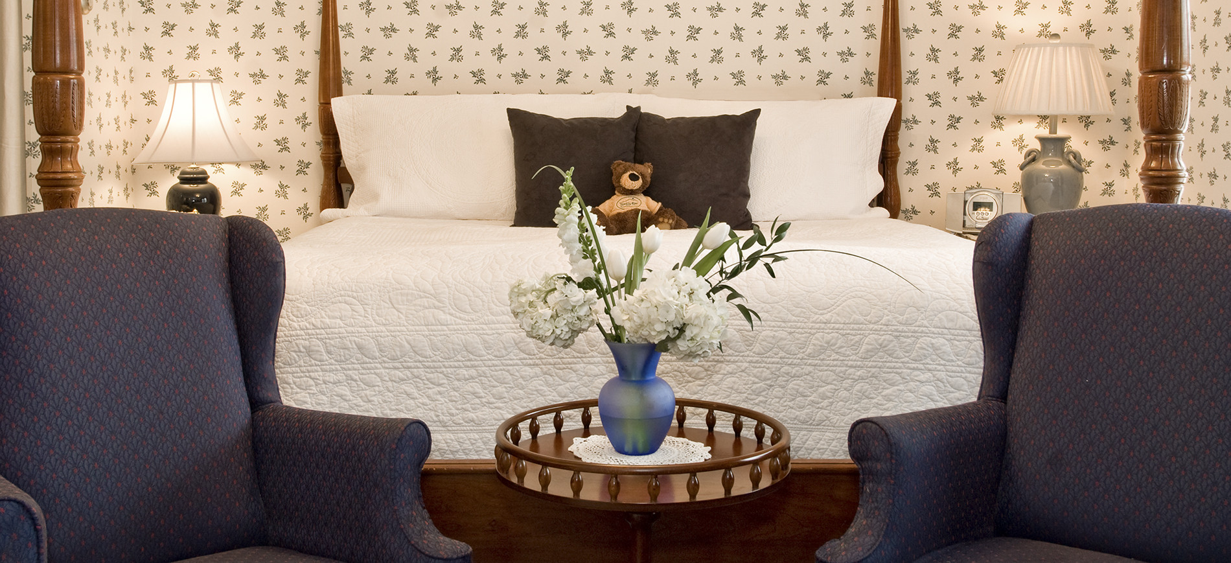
From the lens, the white flower bouquet located at (x=641, y=288) is about 2.04 m away.
Along the camera's viewing axis, the blue glass vase located at (x=635, y=400) is 2.12 m out.
Between the white lace doily located at (x=656, y=459) and the table lamp located at (x=1053, y=98), the more distant from the lens is the table lamp.
As the crow flies, the brown throw pillow located at (x=563, y=154) to the white lace doily located at (x=656, y=459) is 1.58 m.
The range from the camera to the brown throw pillow located at (x=563, y=154) is 3.57 m.
